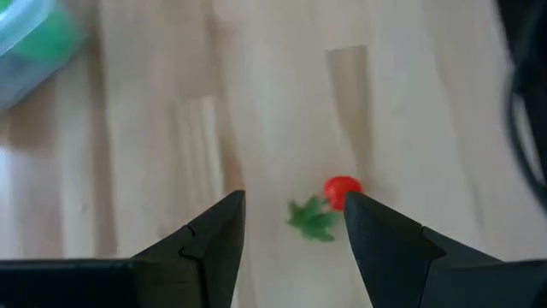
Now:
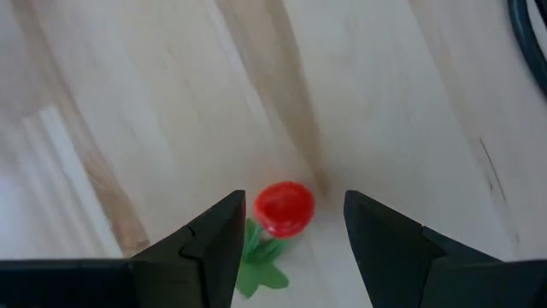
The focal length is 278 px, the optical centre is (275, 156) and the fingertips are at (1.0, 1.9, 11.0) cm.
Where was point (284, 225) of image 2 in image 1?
[340, 202]
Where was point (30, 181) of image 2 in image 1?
[180, 138]
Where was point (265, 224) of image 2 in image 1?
[328, 200]
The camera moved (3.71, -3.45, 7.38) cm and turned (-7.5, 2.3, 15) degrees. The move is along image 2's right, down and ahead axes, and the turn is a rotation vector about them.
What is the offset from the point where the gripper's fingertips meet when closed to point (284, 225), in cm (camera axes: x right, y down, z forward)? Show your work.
Match in image 1: (340, 202)
Lens distortion: small
With the camera's turn undone = (340, 202) rotated by (7.5, -2.3, -15) degrees = (333, 149)
Shift in y = 149 - 225 = -76 px
Pixels from centre = 149 - 156 = -7 px
Depth = (focal length * move down - pixels from centre * move ahead) / shift = (278 * (-3.45) - (-7) * 7.38) / (-76) = (-959.1 - (-51.66)) / (-76) = -907.44 / (-76) = 11.9 cm
Right of the camera = (x - centre x) * depth / focal length = (284 - 275) * 11.9 / 278 = 0.4 cm
Down from the camera = (y - centre y) * depth / focal length = (225 - 156) * 11.9 / 278 = 3.0 cm
From the fingertips = (right, down, depth) - fingertips = (0.4, 3.0, 11.9) - (1.0, 1.9, 11.0) = (-0.6, 1.1, 0.9) cm
Between the fingers? maybe
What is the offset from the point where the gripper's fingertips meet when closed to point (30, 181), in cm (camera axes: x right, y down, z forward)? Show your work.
Match in image 1: (180, 138)
Lens distortion: small
With the camera's turn undone = (180, 138) rotated by (7.5, -2.3, -15) degrees = (160, 128)
Shift in x = 160 - 30 = 130 px
Pixels from centre = 160 - 275 = -115 px
Depth = (focal length * move right - pixels from centre * move ahead) / shift = (278 * 3.71 - (-115) * 7.38) / 130 = (1031.38 - (-848.7)) / 130 = 1880.08 / 130 = 14.5 cm
Right of the camera: about -13.0 cm
Down from the camera: about 1.3 cm
From the fingertips = (right, down, depth) - fingertips = (-13.0, 1.3, 14.5) - (1.0, 1.9, 11.0) = (-14.0, -0.6, 3.5) cm
Between the fingers? no
